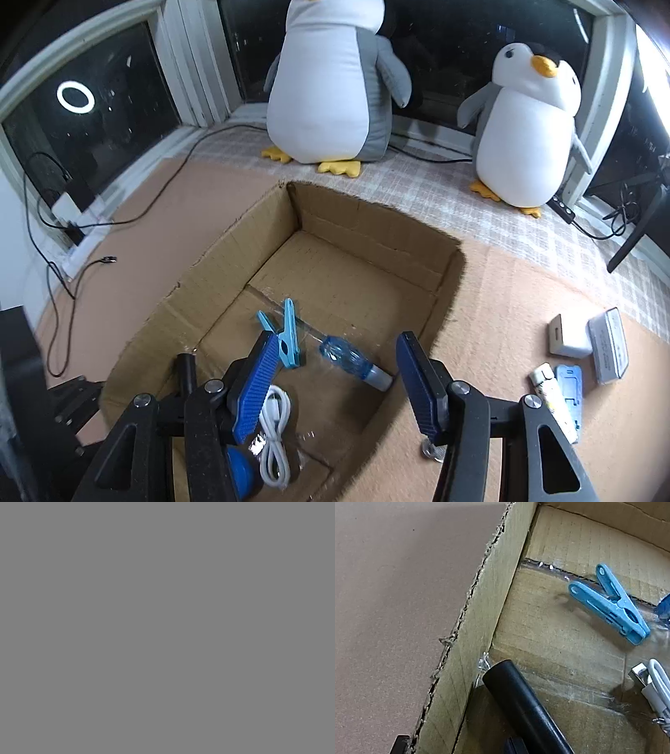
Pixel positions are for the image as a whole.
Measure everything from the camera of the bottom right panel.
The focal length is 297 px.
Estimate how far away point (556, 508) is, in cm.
21.3
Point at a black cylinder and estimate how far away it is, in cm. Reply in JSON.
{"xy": [528, 713], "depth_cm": 12.0}
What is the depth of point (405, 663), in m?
0.15
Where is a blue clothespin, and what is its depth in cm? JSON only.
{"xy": [610, 604], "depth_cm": 15.4}
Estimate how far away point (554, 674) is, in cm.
14.7
